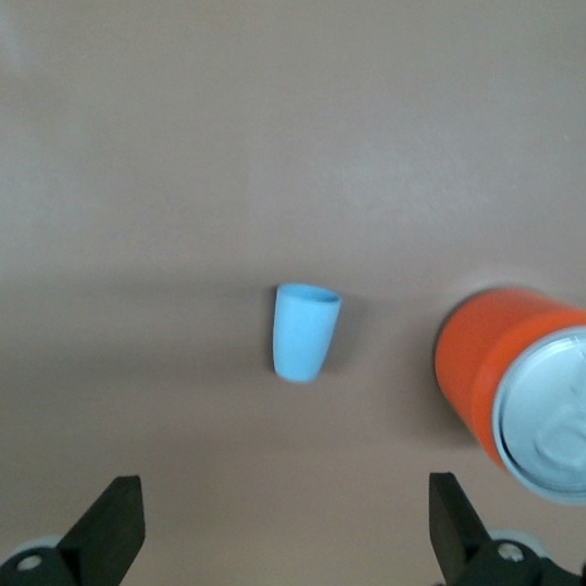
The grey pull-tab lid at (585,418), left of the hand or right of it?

right

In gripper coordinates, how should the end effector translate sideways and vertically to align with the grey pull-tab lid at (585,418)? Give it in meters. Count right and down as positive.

(0.253, 0.074)

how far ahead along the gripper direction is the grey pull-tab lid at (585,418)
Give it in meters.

0.261

